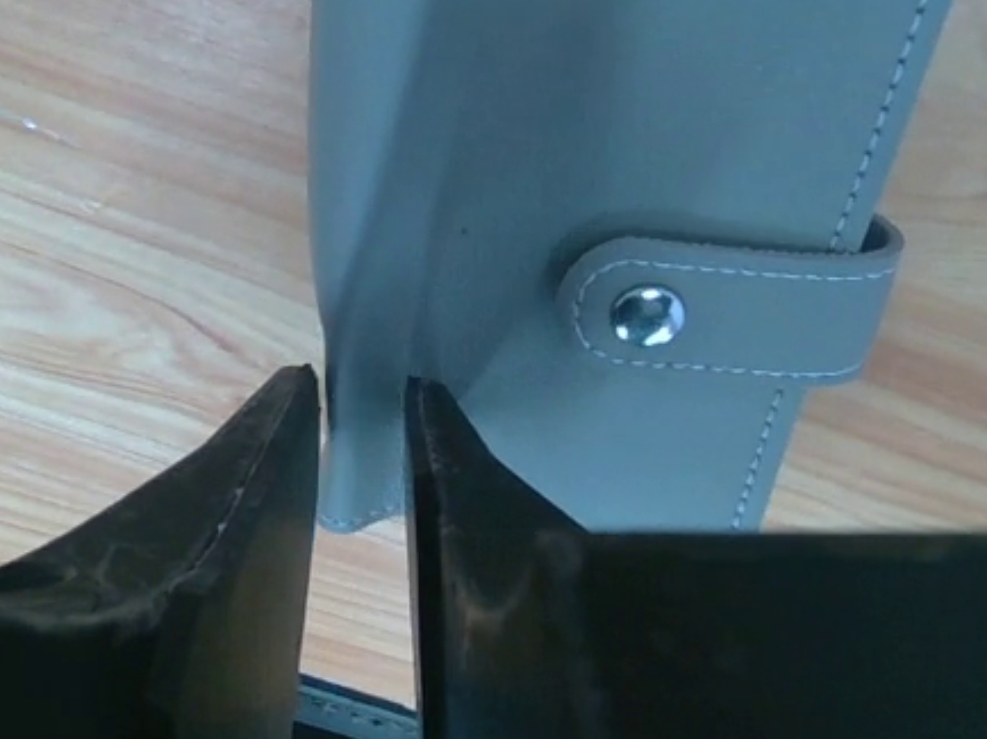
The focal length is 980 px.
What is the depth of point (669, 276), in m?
0.128
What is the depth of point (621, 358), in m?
0.135
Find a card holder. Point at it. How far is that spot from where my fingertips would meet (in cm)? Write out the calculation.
Where the fingertips would meet: pixel (358, 392), depth ≈ 14.9 cm
Card holder: pixel (624, 46), depth ≈ 11.8 cm
Forward = object depth - fingertip depth = 11.8 - 14.9 = -3.1 cm
Right of the fingertips ≈ 3.3 cm
Down from the fingertips ≈ -4.6 cm
Distance = √(forward² + right² + down²) = √((-3.1)² + 3.3² + (-4.6)²) = 6.5 cm
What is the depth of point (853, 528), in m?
0.177
